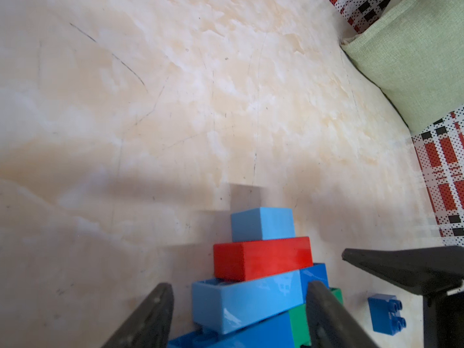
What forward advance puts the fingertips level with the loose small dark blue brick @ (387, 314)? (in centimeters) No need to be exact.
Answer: Roughly 8cm.
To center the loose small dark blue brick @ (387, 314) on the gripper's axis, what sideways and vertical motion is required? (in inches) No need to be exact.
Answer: Move 6in to the right and 6in down.
